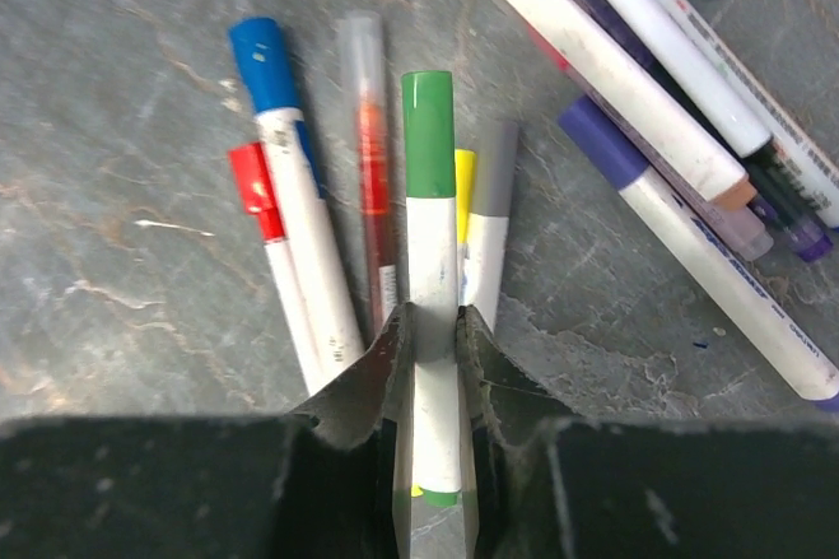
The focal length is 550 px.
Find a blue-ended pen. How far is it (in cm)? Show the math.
Location: (737, 292)
Edges: (690, 274), (722, 244)
Apparent span = √((722 − 690)² + (274 − 244)²) = 44 px
Real span ≈ 1.3 cm
Distance = focal length × real span / apparent span = 550 × 1.3 / 44 = 16.2 cm
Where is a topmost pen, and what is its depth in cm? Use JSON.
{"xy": [695, 157], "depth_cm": 15.1}
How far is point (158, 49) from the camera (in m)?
0.203
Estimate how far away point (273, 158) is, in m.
0.185
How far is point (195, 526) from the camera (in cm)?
3.0
